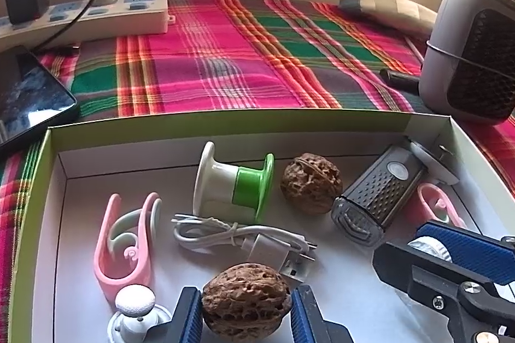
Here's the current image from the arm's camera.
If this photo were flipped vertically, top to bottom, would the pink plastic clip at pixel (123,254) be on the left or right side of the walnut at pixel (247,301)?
left
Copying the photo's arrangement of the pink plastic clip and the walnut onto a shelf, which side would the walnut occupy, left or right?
right
